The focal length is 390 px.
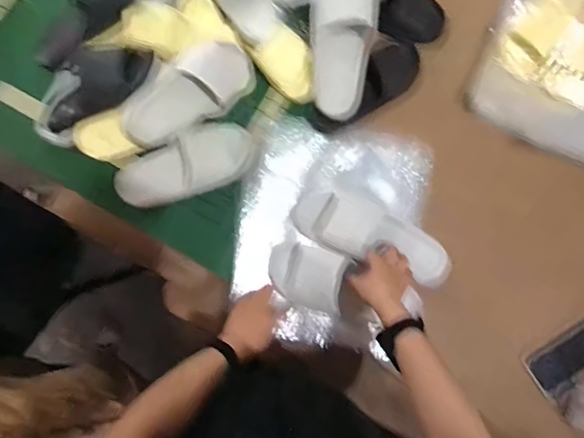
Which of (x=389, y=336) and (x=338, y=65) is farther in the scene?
(x=338, y=65)

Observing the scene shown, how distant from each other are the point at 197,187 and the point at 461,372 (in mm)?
620

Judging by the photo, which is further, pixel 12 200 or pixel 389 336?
pixel 12 200

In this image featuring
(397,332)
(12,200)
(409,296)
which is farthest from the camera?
(12,200)

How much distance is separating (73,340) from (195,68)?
1.185 metres

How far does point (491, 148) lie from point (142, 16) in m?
0.767

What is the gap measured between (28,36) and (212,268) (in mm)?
654

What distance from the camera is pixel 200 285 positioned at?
0.766 m

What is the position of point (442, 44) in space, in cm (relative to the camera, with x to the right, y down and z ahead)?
(37.0, -42.8, 94.7)

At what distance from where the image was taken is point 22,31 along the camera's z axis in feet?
2.760

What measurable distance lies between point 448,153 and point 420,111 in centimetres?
14.0

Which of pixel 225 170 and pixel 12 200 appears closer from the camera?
pixel 225 170

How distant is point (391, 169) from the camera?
0.736 m

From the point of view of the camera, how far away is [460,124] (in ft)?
3.062

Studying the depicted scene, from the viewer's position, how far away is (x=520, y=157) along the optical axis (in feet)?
2.654

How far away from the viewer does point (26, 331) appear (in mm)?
970

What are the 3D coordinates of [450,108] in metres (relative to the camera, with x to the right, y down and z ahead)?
(0.392, -0.274, 0.955)

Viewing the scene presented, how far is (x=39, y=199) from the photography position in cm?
75.3

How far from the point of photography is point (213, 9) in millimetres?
751

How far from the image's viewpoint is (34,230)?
100.1cm

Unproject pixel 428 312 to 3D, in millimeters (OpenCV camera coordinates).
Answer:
(311, 212, 875)

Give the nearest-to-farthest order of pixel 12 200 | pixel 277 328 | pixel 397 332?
pixel 397 332 → pixel 277 328 → pixel 12 200

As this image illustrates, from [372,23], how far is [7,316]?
107.5cm
